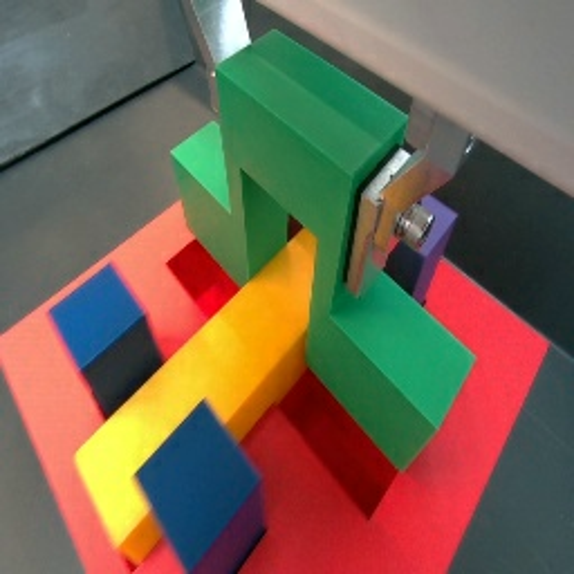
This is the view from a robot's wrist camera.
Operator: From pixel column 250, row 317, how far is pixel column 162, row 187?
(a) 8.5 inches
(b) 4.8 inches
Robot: a
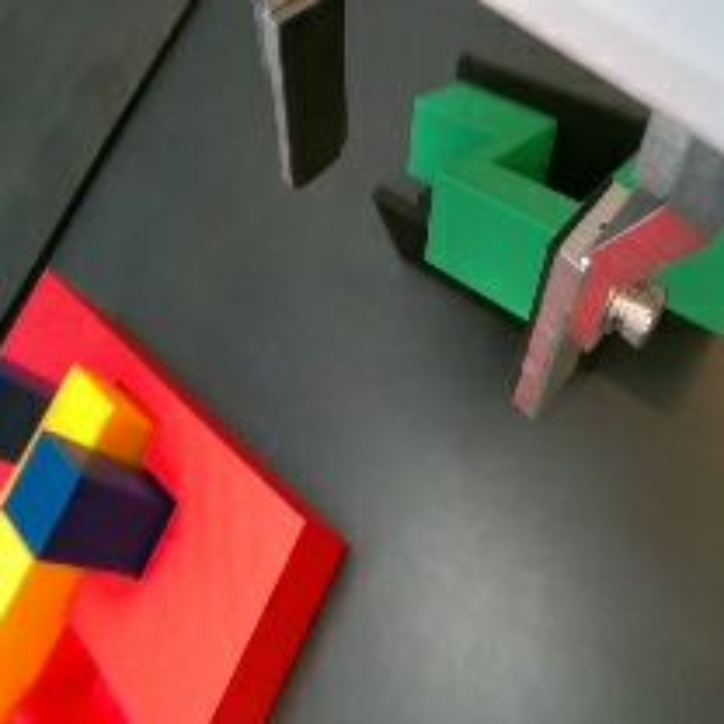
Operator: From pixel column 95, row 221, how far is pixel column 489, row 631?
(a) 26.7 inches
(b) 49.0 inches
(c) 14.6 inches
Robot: c
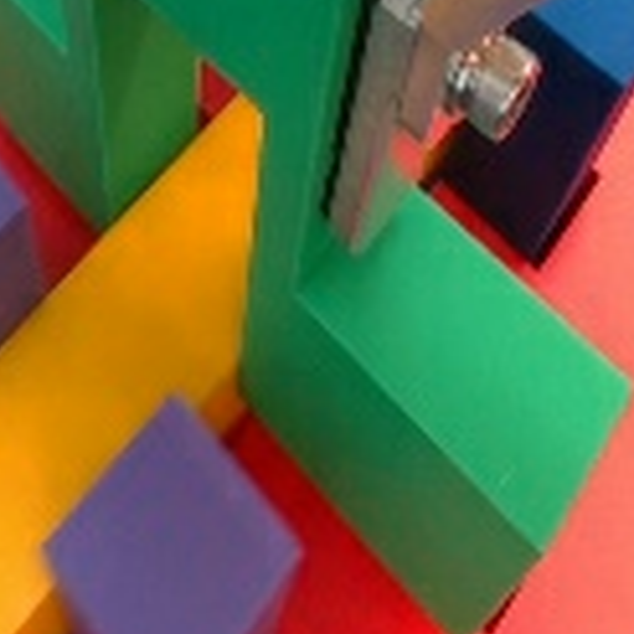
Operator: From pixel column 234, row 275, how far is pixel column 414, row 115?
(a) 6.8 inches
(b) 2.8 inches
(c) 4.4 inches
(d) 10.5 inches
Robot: b
